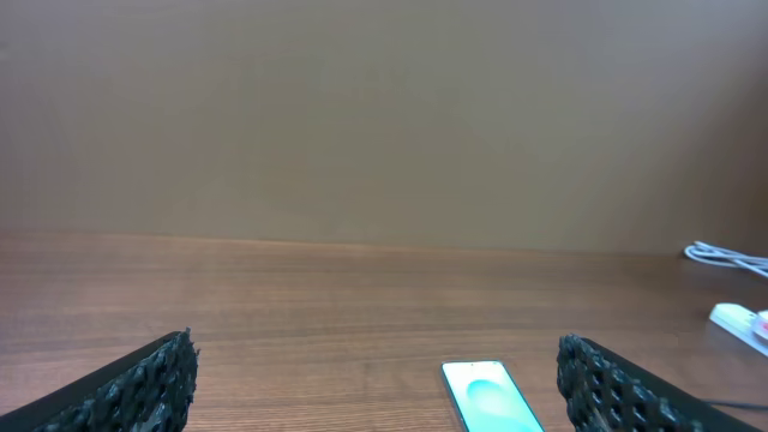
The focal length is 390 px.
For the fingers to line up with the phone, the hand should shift 0.10m to the right.
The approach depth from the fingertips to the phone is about 0.17m.
